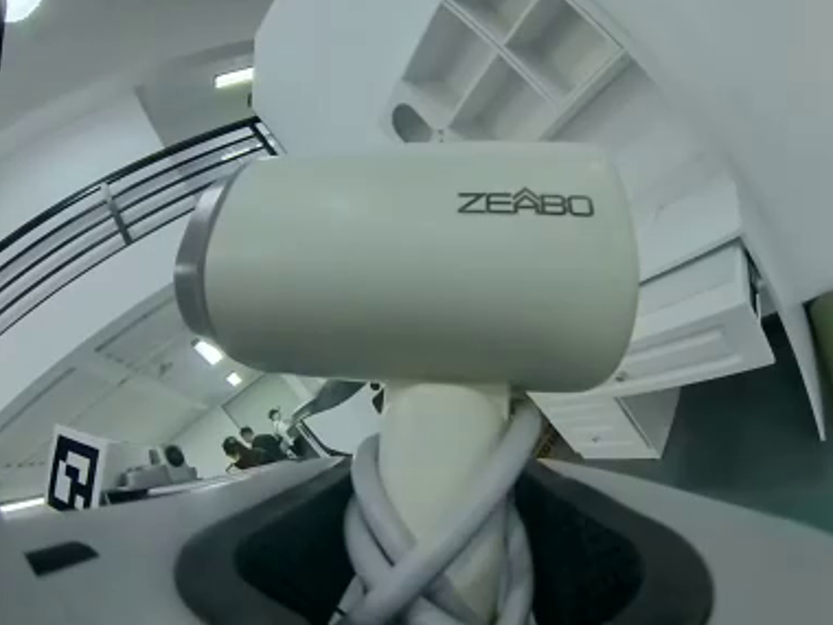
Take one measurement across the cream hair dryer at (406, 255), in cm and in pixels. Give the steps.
Real size ≈ 6.9 cm
Edge pixels: (406, 145), (406, 382)
Size in pixels = 382 - 145 = 237 px
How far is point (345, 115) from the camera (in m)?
2.098
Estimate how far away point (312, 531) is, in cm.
7.1
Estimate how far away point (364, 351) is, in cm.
8.7
